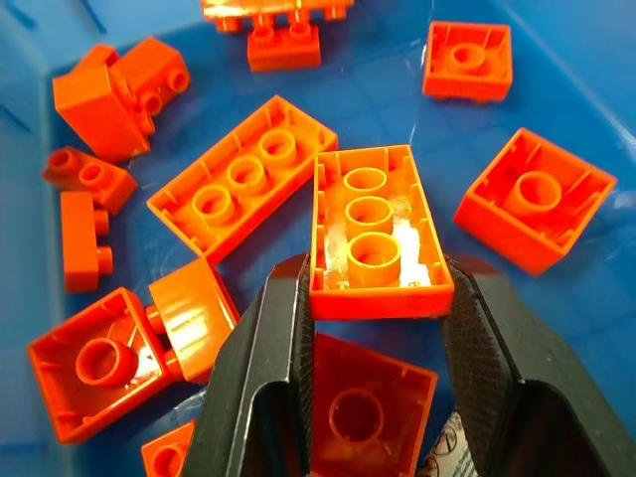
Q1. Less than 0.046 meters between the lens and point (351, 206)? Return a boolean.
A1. false

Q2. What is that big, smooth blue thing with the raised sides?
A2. It is a blue plastic tub or bin.

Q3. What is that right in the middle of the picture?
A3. An upturned orange toy brick

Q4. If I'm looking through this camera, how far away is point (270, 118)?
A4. 0.143 meters

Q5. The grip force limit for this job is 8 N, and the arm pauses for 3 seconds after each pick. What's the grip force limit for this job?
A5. The grip force limit is 8 N.

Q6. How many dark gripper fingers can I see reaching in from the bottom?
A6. There are two dark gripper fingers.

